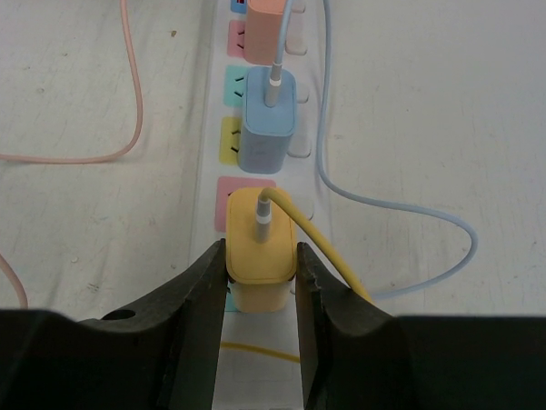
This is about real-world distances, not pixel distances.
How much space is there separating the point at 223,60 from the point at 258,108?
0.08m

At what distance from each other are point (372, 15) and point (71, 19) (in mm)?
251

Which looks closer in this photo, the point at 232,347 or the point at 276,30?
the point at 232,347

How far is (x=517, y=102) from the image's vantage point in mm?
310

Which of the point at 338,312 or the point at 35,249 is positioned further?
the point at 35,249

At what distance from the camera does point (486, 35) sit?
1.112ft

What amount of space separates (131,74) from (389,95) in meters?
0.20

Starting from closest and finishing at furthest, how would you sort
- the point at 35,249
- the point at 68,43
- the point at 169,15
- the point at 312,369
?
the point at 312,369, the point at 35,249, the point at 68,43, the point at 169,15

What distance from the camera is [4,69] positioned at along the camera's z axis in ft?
0.80

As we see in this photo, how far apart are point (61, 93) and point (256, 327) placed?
0.21 metres

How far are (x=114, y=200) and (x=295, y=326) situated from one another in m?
0.13

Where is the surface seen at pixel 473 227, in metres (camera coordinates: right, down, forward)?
(0.145, 0.016, 0.253)

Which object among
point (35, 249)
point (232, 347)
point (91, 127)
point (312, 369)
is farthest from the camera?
point (91, 127)

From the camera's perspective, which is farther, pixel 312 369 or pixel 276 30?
pixel 276 30

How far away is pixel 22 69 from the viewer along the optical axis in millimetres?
247

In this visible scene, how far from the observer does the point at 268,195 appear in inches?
4.53

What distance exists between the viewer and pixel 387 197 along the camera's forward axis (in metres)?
0.25

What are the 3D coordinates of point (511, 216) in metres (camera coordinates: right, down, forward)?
(0.179, 0.009, 0.262)

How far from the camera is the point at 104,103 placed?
24.7cm

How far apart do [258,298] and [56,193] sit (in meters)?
0.15

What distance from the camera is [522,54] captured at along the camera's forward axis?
1.104 feet

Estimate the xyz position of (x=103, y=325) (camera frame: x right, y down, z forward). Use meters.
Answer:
(-0.030, 0.021, 0.061)

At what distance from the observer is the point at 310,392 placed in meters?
0.10
